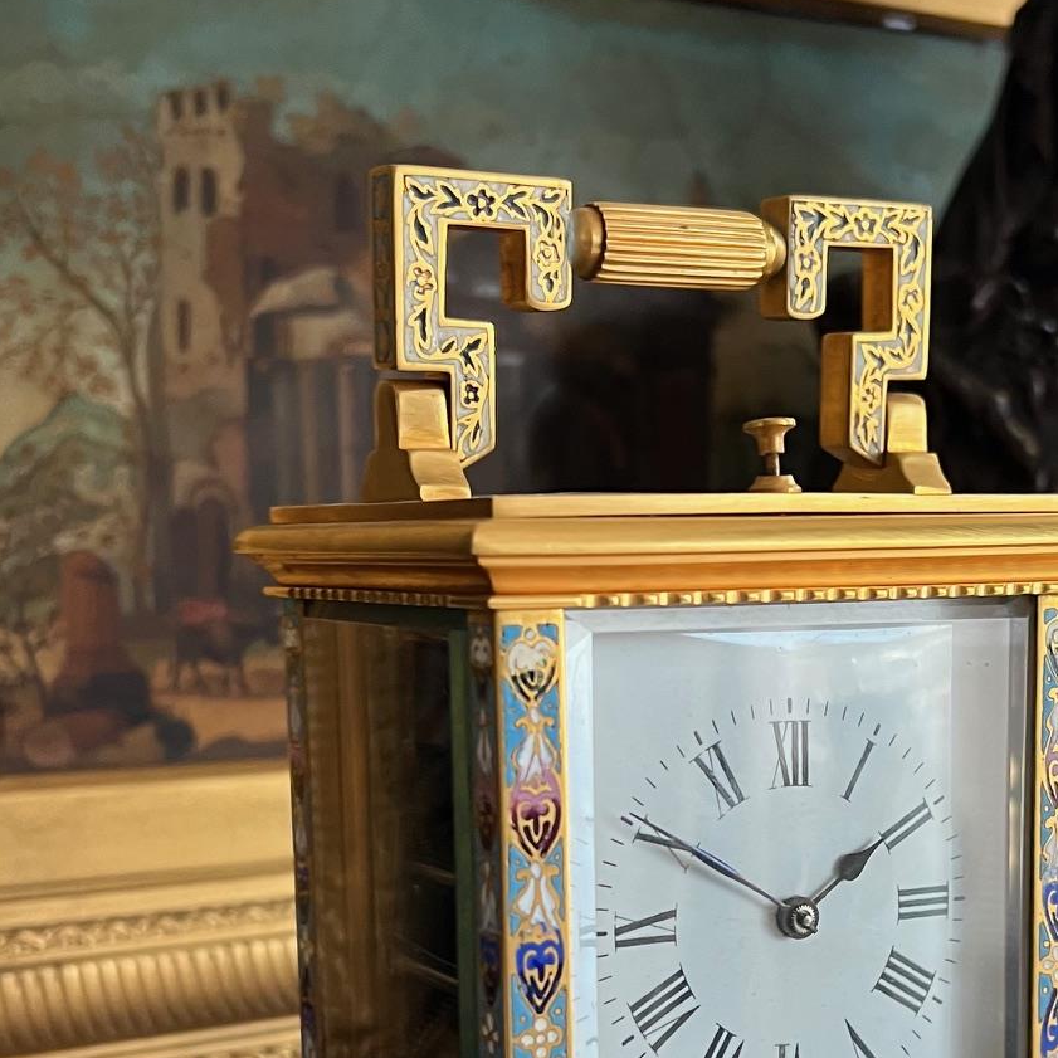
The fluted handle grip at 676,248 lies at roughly 32.0 centimeters from the camera.
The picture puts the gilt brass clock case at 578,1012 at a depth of 30.6 centimeters.
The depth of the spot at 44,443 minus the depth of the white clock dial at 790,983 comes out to 17.6 centimeters.
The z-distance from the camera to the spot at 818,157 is 58.7 centimeters.
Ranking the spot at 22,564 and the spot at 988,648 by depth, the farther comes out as the spot at 22,564.
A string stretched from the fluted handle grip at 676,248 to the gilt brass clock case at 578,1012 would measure 9.1 centimeters.
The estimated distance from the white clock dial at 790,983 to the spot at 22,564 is 23.3 centimeters.
